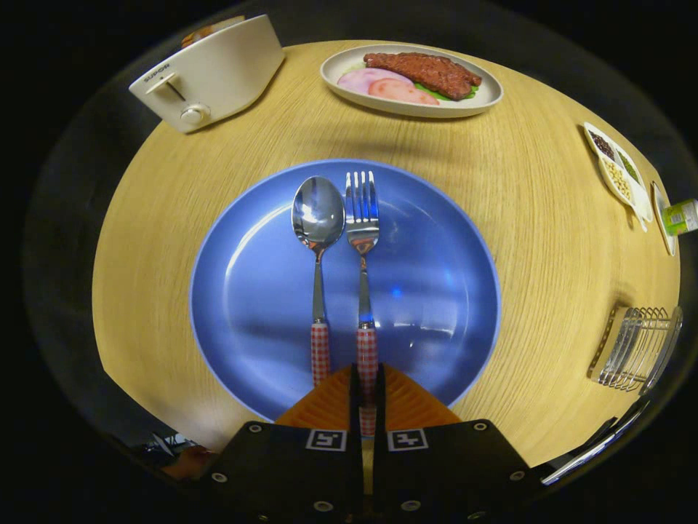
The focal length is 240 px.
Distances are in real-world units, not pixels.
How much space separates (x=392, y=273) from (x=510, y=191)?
131mm

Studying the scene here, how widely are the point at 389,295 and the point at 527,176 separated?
0.178 m

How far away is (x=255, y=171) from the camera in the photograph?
0.618 ft

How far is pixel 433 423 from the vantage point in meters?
0.067

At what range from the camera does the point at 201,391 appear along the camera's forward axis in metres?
0.163

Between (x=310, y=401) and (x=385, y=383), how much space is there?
4.1cm

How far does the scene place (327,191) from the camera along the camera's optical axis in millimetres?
155

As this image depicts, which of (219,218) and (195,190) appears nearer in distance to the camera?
(219,218)

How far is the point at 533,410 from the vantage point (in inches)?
4.77

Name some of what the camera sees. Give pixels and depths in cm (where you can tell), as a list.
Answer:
- blue plate (435,291): 14.6 cm
- spoon (318,233): 15.7 cm
- green-labelled bottle (683,216)
- oval dish (490,99)
- small divided tray (618,171)
- fork (363,239): 15.6 cm

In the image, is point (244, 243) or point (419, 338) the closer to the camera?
point (419, 338)

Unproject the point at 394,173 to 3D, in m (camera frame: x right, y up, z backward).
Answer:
(0.028, 0.066, -0.143)

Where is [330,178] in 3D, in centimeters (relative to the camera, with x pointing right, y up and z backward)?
(-1.4, 6.6, -15.6)

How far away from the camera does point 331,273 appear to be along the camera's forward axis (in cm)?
15.9

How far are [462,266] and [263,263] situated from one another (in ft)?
0.447

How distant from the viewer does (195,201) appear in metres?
0.192

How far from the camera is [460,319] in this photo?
13.9 centimetres
